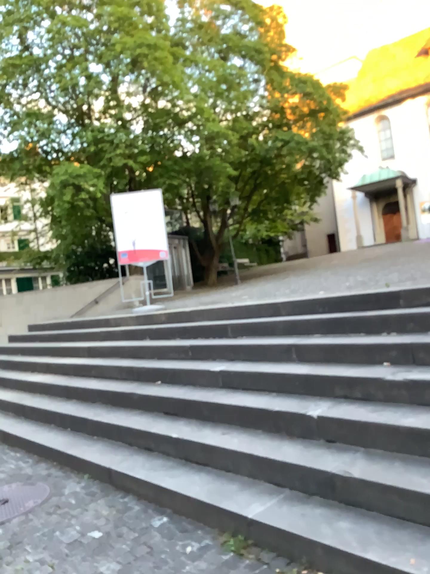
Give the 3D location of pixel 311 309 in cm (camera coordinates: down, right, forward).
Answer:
(25, 85, 414)

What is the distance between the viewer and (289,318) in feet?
14.0

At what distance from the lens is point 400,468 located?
2201 mm

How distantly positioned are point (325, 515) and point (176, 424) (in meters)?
1.53

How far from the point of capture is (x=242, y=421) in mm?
3176

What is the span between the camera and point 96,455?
3.52 meters

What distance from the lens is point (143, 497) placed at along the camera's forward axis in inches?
115

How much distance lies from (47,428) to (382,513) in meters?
3.27

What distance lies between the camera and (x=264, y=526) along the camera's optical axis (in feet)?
7.26

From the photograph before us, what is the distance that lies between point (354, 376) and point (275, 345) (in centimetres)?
101

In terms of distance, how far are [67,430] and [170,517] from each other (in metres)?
1.95

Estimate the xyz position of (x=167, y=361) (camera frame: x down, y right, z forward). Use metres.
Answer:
(0.80, -0.46, 4.72)

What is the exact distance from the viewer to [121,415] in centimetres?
400

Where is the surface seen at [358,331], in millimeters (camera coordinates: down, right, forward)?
(382, 1079, 3535)

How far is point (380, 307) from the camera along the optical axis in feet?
11.8

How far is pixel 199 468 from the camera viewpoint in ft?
9.70

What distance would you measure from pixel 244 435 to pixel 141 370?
2005mm

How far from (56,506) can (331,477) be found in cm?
180
